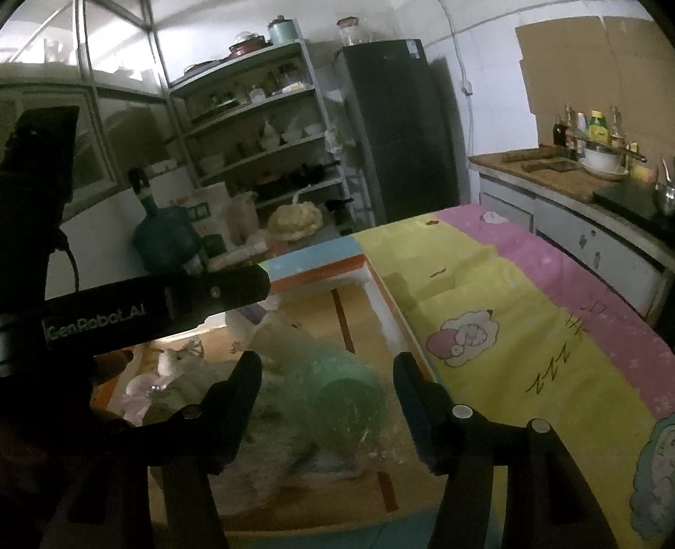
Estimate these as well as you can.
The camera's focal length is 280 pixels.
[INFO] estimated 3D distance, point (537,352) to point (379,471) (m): 0.136
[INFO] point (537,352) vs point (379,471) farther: point (537,352)
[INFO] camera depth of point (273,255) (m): 0.994
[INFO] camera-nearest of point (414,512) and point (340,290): point (414,512)
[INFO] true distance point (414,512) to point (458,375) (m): 0.095
